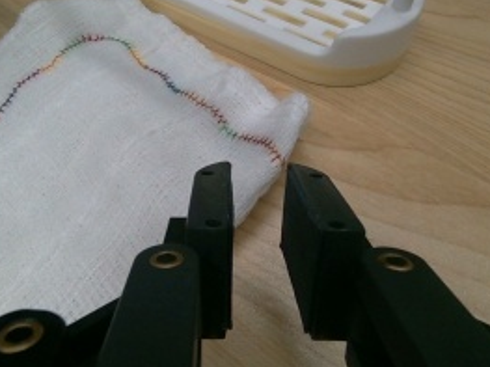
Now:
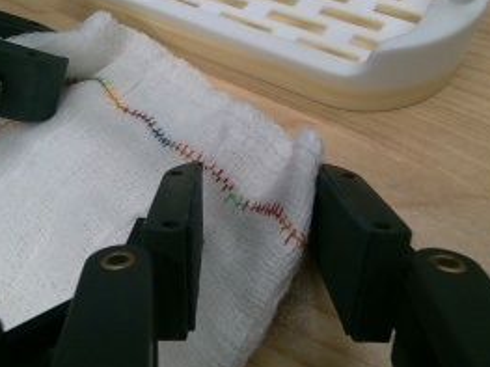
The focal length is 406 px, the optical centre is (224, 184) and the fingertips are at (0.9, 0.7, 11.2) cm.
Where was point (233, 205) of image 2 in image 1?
[225, 134]
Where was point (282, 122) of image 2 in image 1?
[269, 87]
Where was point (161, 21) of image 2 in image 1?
[178, 6]
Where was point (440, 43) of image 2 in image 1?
[384, 36]
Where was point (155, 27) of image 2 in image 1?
[172, 11]
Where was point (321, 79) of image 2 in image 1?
[299, 57]
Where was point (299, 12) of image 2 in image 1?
[286, 10]
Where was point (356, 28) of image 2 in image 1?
[328, 25]
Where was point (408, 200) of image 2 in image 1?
[355, 146]
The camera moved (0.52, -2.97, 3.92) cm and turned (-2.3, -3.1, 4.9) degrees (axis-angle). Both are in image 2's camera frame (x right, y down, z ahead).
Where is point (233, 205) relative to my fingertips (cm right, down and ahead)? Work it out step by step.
Match in image 1: (225, 134)
Lens distortion: small
Corrected for the turn = (225, 134) rotated by (2.3, 3.1, -4.9) degrees = (242, 116)
Shift in y = 116 − 205 = -89 px
Pixels from centre = 116 − 184 = -68 px
Depth = (focal length × move down − pixels from centre × move ahead) / shift = (406 × (-2.97) − (-68) × 3.92) / (-89) = (-1205.82 − (-266.56)) / (-89) = -939.26 / (-89) = 10.6 cm
Right of the camera = (x − centre x) × depth / focal length = (233 − 224) × 10.6 / 406 = 0.2 cm
Down from the camera = (y − centre y) × depth / focal length = (205 − 184) × 10.6 / 406 = 0.5 cm
Offset = (right, down, depth) − fingertips = (0.2, 0.5, 10.6) − (0.9, 0.7, 11.2) = (-0.7, -0.2, -0.6) cm
Between the fingers? yes
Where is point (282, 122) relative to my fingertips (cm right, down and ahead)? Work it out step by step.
Match in image 1: (269, 87)
Lens distortion: small
Corrected for the turn = (269, 87) rotated by (2.3, 3.1, -4.9) degrees = (283, 64)
Shift in y = 64 − 122 = -58 px
Pixels from centre = 64 − 184 = -120 px
Depth = (focal length × move down − pixels from centre × move ahead) / shift = (406 × (-2.97) − (-120) × 3.92) / (-58) = (-1205.82 − (-470.4)) / (-58) = -735.42 / (-58) = 12.7 cm
Right of the camera = (x − centre x) × depth / focal length = (282 − 224) × 12.7 / 406 = 1.8 cm
Down from the camera = (y − centre y) × depth / focal length = (122 − 184) × 12.7 / 406 = -1.9 cm
Offset = (right, down, depth) − fingertips = (1.8, -1.9, 12.7) − (0.9, 0.7, 11.2) = (0.9, -2.6, 1.5) cm
Between the fingers? no
